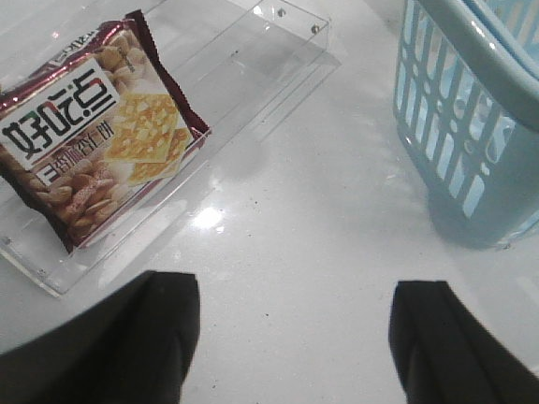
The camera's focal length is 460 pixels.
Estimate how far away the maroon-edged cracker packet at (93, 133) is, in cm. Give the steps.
True size ≈ 13.8 cm
Edges: (15, 189), (172, 78)
Size in the image = √((172 - 15)² + (189 - 78)²) = 192 px
Distance = focal length × true size / size in the image = 460 × 13.8 / 192 = 33.1 cm
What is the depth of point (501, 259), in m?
0.360
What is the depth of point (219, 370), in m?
0.320
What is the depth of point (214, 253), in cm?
36.6
